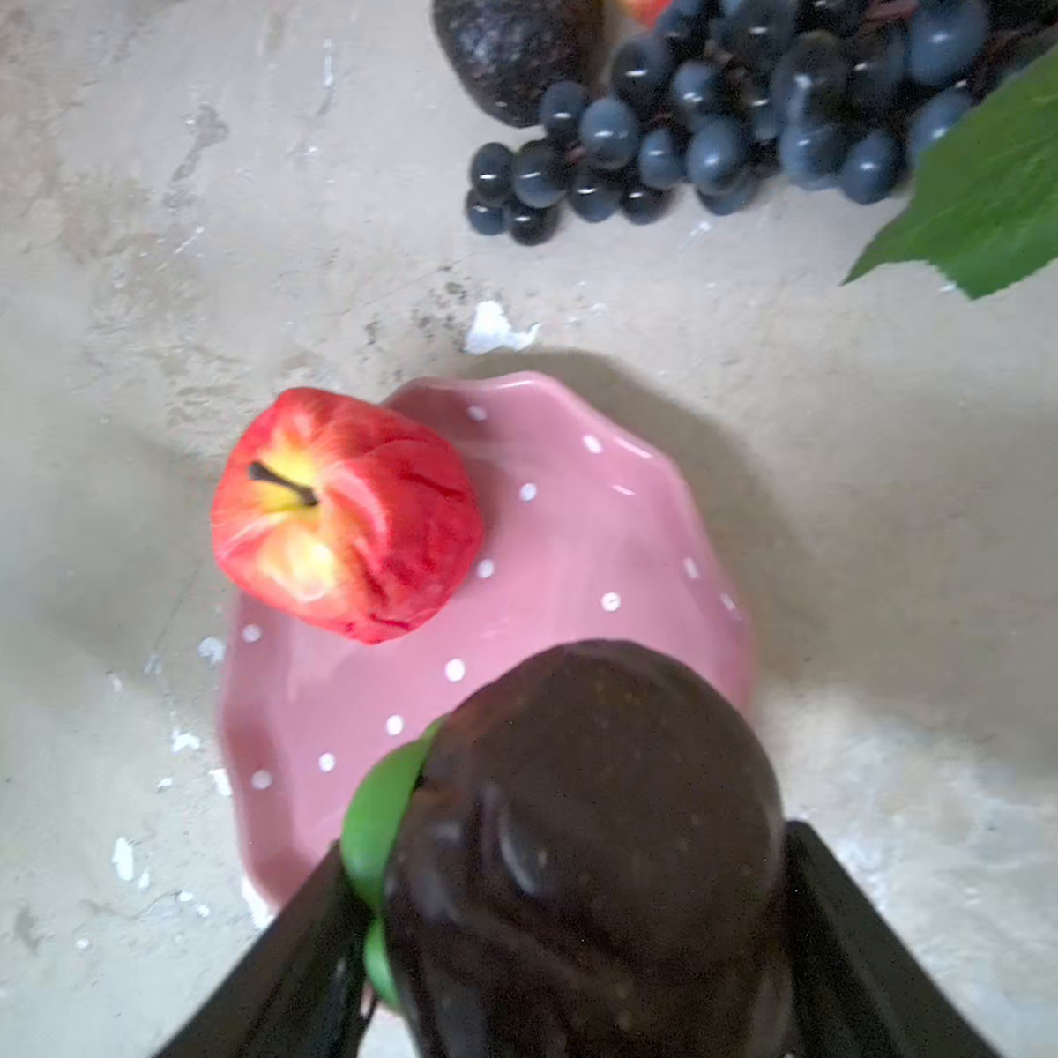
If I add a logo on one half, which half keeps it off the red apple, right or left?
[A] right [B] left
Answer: A
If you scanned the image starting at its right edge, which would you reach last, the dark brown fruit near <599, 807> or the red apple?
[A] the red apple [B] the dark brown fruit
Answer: A
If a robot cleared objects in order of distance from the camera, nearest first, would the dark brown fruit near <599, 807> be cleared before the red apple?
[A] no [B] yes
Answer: B
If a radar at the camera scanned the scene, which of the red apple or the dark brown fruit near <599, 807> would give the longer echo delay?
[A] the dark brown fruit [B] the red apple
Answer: B
